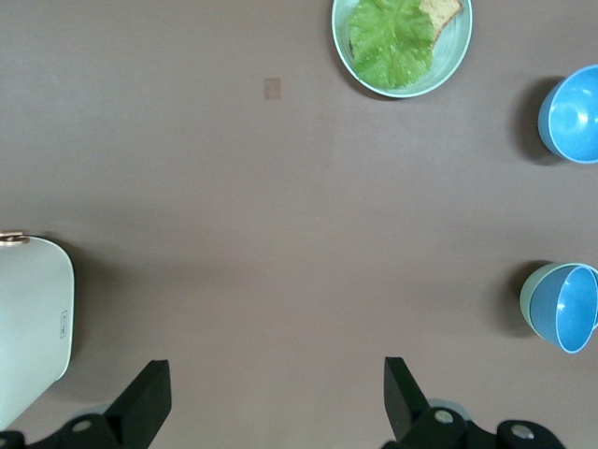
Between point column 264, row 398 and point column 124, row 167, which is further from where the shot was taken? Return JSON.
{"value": "point column 264, row 398"}
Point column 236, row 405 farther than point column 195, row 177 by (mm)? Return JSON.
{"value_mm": 81}
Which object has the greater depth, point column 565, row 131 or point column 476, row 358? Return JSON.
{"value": "point column 476, row 358"}
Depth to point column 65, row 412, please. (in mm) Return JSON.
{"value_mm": 593}
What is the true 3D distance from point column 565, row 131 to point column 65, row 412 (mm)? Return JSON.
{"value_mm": 913}
